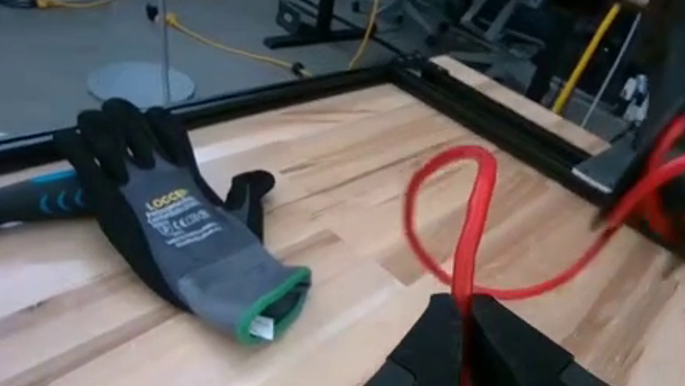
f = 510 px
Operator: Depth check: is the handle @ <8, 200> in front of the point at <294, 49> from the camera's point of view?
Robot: Yes.
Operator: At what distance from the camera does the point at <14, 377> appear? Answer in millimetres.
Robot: 289 millimetres.
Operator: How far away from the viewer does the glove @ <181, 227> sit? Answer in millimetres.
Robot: 377 millimetres.
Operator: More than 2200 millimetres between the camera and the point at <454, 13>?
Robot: Yes.
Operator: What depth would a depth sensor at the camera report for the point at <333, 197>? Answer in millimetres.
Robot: 472 millimetres.
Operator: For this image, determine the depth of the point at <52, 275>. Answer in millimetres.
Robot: 351 millimetres.
